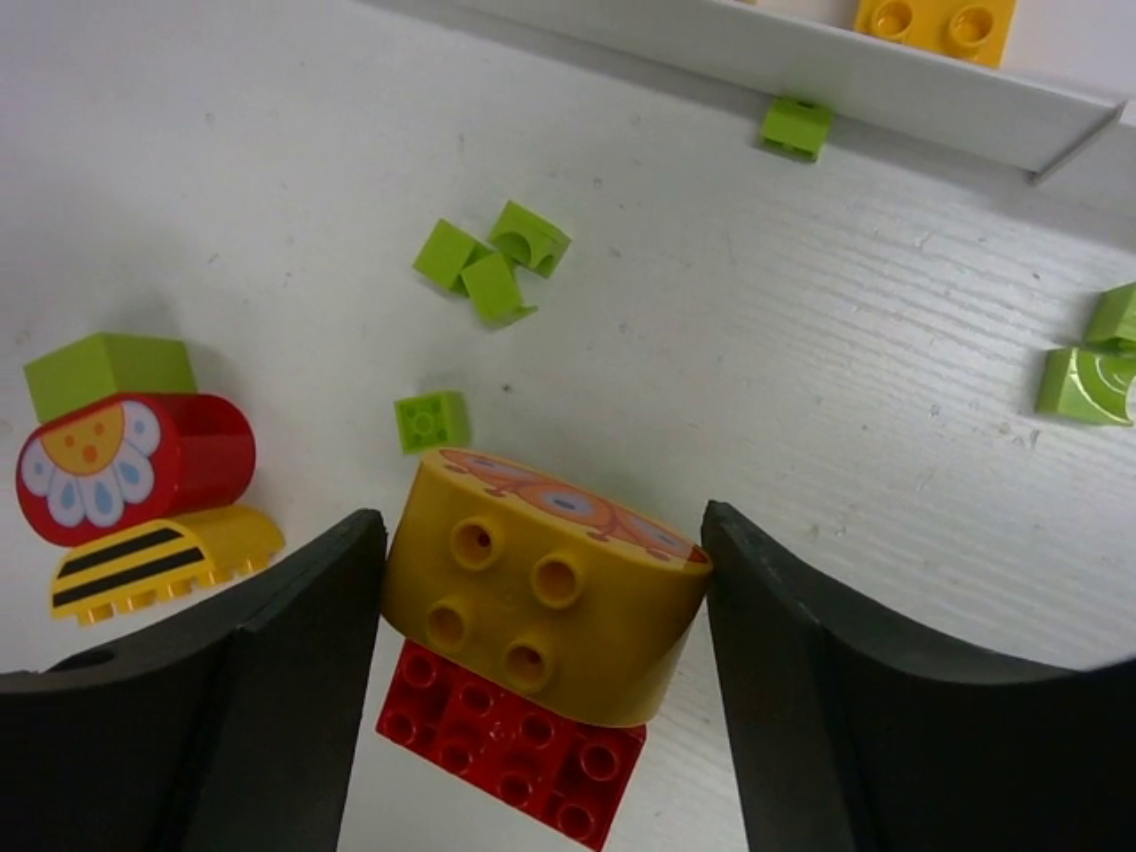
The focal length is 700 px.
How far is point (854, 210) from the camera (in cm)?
17.8
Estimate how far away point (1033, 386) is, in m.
0.170
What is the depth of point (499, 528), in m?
0.122
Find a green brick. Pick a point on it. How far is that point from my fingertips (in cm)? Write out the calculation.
Where the fingertips would meet: at (546, 521), depth ≈ 14.9 cm
Green brick: at (96, 368), depth ≈ 20.2 cm
Ahead = object depth - fingertip depth = 20.2 - 14.9 = 5.3 cm
Right of the fingertips ≈ -13.3 cm
Down from the fingertips ≈ -3.7 cm
Straight-line distance = √(ahead² + right² + down²) = √(5.3² + (-13.3)² + (-3.7)²) = 14.8 cm
